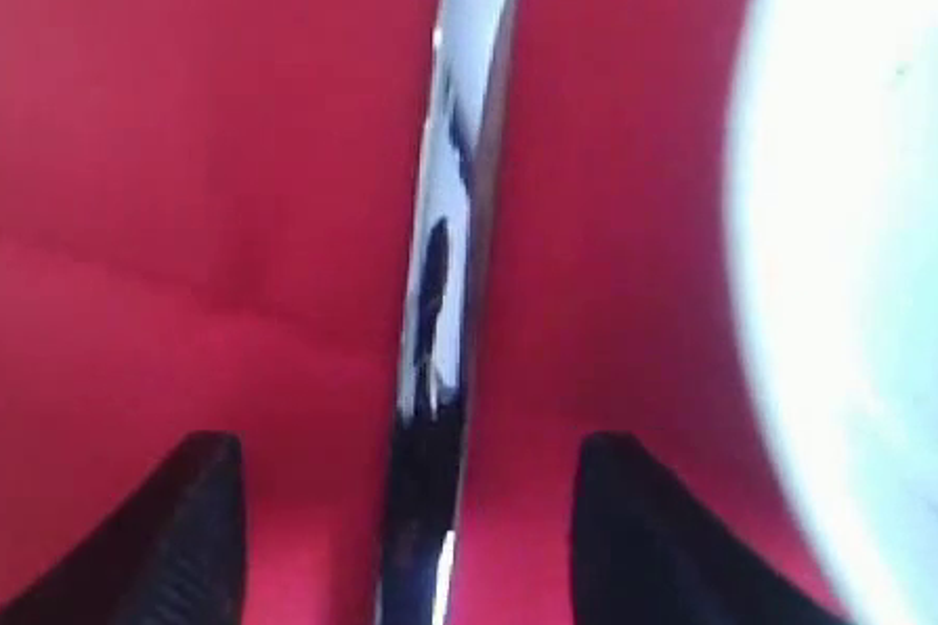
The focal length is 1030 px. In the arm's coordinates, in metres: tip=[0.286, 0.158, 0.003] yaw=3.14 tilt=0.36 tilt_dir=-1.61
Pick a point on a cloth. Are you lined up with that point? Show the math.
Cloth: at (84, 19)
Going straight down, the gripper lands at: (414, 485)
Error right in the picture ≈ -0.044 m
Error up in the picture ≈ 0.060 m
Picture right, in the arm's axes = (cos(yaw), sin(yaw)) = (cos(3.14), sin(3.14)) = (-1.000, 0.002)
Picture up, in the arm's axes = (-sin(yaw), cos(yaw)) = (-0.002, -1.000)
Move = error right · picture right + error up · picture up = -0.044 · (-1.000, 0.002) + 0.060 · (-0.002, -1.000) = (0.044, -0.060) m
New position = tip + move = (0.286, 0.158) + (0.044, -0.060) = (0.330, 0.098) m
Length of the move = √(0.044² + (-0.060)²) = 0.074 m
Lined up (within 0.02 m)? 0.074 ≥ 0.02, so no
